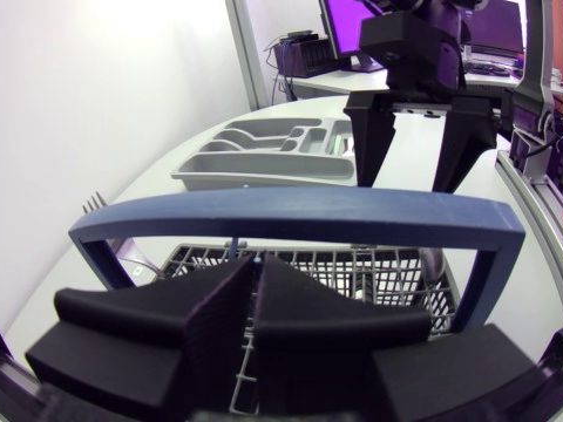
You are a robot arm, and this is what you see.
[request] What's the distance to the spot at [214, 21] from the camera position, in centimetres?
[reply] 97.5
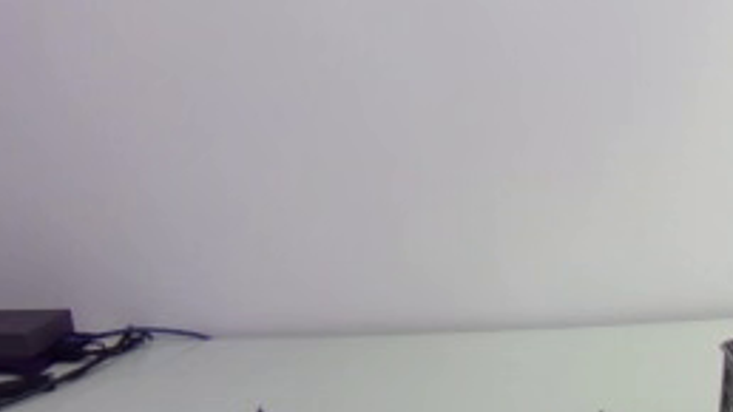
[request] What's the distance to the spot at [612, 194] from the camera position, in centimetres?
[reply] 74.9
